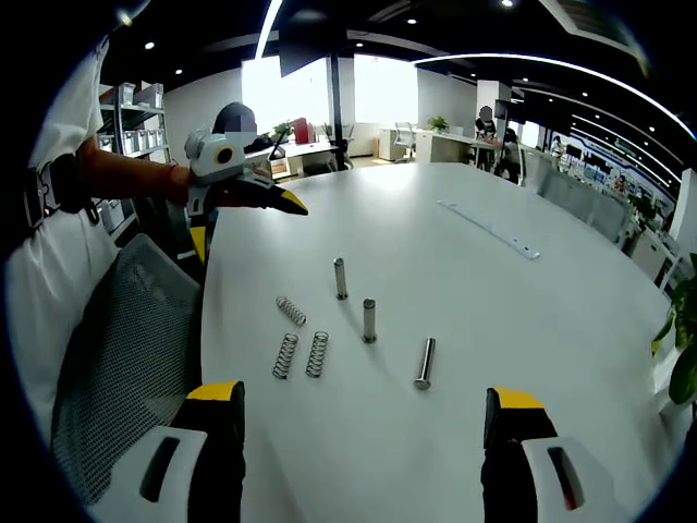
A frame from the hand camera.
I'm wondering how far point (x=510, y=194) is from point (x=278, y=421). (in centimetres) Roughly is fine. My estimate is 93 cm.
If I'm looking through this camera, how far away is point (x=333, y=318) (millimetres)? That's 280 mm.
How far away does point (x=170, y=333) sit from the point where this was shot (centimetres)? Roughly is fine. It's 23 cm away.
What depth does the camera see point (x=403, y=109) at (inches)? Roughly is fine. It's about 155 in away.
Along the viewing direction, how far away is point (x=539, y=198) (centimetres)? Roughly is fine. Looks like 70 cm.
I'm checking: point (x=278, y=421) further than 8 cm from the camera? Yes
